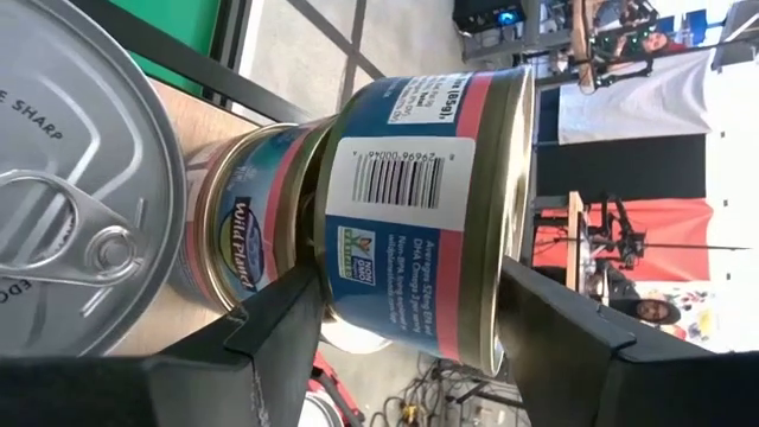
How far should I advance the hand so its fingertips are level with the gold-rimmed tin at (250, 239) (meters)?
0.008 meters from the fingertips.

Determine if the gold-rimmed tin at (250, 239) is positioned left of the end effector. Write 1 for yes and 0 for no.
1

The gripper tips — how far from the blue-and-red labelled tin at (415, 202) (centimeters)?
The fingertips are 3.2 centimeters from the blue-and-red labelled tin at (415, 202).

